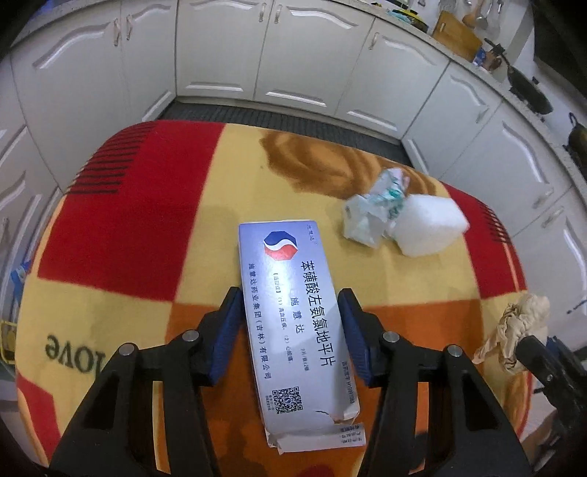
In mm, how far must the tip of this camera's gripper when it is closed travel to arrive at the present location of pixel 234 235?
53

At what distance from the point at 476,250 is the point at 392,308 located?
0.15 m

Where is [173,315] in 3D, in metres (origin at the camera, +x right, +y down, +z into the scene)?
(-0.065, 0.041, 0.108)

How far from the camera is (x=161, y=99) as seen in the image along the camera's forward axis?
2.711ft

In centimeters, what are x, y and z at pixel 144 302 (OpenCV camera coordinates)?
(-8.3, 3.6, 10.6)

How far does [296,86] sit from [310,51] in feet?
0.72

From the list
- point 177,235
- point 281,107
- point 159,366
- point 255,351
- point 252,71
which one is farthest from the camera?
point 281,107

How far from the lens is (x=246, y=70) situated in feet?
2.92

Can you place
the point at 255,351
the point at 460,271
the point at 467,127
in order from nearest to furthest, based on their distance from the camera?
the point at 255,351 < the point at 460,271 < the point at 467,127

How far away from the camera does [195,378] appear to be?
2.40 inches

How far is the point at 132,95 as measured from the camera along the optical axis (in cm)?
57.9

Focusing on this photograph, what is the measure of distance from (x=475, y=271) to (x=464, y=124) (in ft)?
3.12

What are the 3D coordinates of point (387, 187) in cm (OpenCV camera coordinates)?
(6.3, -3.4, 13.4)

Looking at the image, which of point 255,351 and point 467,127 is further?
point 467,127

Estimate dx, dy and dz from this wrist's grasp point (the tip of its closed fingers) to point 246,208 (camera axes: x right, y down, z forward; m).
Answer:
(-0.030, -0.056, 0.021)

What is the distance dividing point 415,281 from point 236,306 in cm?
13.0

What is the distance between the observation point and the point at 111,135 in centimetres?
54.2

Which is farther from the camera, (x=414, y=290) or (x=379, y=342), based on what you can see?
(x=414, y=290)

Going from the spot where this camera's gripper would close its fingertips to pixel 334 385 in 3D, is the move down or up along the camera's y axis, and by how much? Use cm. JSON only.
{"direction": "down", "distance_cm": 3.1}

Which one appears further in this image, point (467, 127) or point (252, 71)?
point (252, 71)

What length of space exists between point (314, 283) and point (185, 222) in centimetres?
9.1

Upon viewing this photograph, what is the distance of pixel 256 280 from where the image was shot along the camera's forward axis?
0.11 metres

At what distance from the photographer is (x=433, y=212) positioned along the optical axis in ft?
0.42

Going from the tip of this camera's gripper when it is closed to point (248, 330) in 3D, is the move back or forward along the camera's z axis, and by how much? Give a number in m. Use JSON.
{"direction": "back", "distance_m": 0.034}

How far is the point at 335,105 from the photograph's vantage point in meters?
1.07

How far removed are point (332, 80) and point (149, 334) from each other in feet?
4.06

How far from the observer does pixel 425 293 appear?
0.15m
